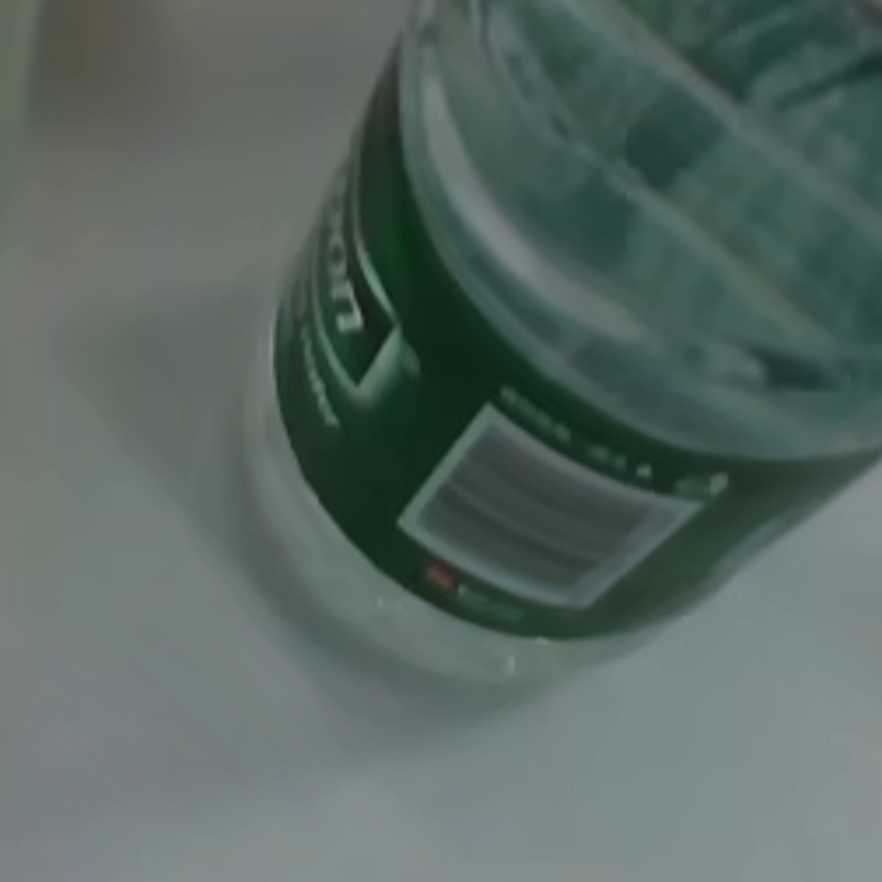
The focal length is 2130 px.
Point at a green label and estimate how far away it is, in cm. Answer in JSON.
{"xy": [397, 439], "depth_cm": 20.4}
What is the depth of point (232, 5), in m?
0.273
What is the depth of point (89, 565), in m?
0.245
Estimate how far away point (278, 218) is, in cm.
26.5
